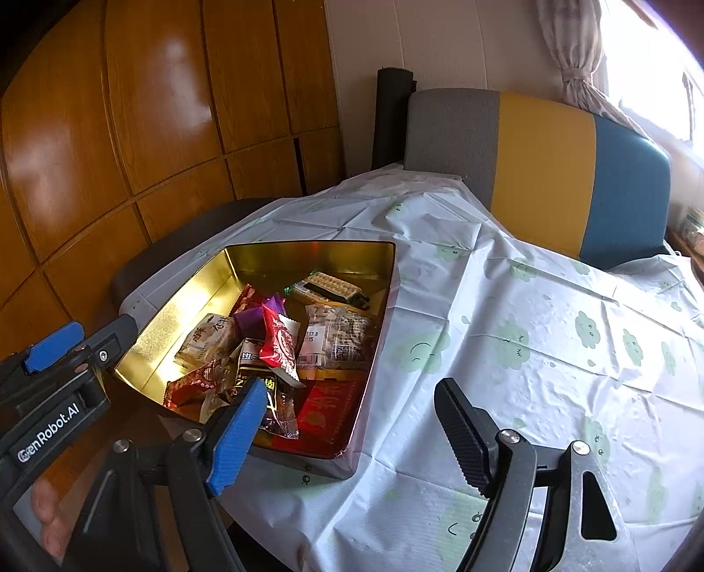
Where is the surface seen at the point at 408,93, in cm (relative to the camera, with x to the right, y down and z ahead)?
(26.1, -94.5, 89.9)

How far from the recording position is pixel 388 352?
0.264 meters

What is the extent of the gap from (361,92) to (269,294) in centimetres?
135.0

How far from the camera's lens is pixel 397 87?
882mm

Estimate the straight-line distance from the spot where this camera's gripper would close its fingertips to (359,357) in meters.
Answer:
0.096

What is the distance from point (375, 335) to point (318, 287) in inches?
5.27

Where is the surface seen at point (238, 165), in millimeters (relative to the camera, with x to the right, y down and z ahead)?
(-439, -560, 893)

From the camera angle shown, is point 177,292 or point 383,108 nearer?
point 177,292

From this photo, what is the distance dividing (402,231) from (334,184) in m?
1.124

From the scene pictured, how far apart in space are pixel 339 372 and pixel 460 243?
0.310 metres

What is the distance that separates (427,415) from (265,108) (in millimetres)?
1214

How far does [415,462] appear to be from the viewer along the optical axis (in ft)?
0.590

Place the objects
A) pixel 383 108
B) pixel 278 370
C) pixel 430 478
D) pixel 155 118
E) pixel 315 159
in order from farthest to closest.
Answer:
pixel 315 159
pixel 383 108
pixel 155 118
pixel 278 370
pixel 430 478

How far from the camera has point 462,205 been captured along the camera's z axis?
56.0 cm

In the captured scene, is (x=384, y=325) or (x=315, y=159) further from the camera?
(x=315, y=159)

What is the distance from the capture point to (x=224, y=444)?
70mm

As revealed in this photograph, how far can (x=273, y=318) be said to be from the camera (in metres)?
0.245

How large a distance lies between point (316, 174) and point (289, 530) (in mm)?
1416

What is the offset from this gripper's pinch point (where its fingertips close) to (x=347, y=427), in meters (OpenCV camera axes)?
(-0.003, 0.054, 0.062)

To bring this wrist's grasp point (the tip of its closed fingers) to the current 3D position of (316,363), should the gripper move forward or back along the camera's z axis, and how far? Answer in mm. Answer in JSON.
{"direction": "forward", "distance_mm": 91}

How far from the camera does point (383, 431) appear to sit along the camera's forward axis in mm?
203

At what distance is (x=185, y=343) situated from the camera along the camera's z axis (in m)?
0.278

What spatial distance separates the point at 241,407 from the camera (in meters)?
0.090

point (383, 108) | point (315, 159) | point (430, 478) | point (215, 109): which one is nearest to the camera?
point (430, 478)

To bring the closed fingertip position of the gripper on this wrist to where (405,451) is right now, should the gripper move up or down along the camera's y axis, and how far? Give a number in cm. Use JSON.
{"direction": "down", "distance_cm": 7.6}

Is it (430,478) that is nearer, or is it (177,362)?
(430,478)

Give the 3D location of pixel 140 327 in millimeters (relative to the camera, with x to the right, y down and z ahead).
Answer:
(-348, 32, 351)
